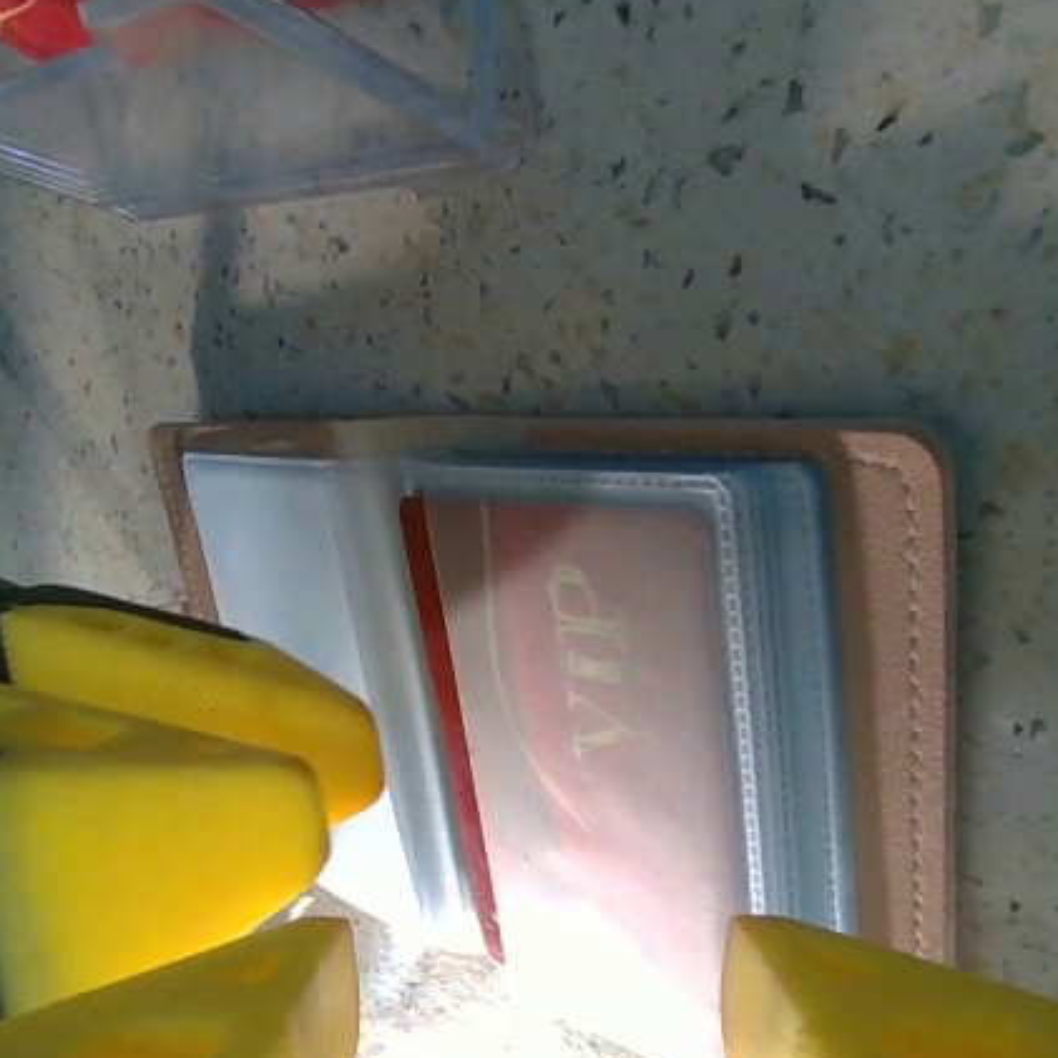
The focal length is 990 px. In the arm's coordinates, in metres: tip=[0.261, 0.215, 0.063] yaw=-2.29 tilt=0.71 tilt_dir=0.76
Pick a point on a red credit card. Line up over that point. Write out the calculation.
Red credit card: pixel (596, 717)
Going straight down, the gripper lands at: (764, 768)
Error right in the image ≈ -0.024 m
Error up in the image ≈ 0.000 m
Image right, in the arm's axes = (cos(yaw), sin(yaw)) = (cos(-2.29), sin(-2.29)) = (-0.659, -0.752)
Image up, in the arm's axes = (-sin(yaw), cos(yaw)) = (0.752, -0.659)
Move = error right × image right + error up × image up = -0.024 × (-0.659, -0.752) + 0.000 × (0.752, -0.659) = (0.016, 0.018) m
New position = tip + move = (0.261, 0.215) + (0.016, 0.018) = (0.277, 0.233) m
Length of the move = √(0.016² + 0.018²) = 0.024 m
Lined up to begin with (within 0.02 m)? 0.024 ≥ 0.02, so no
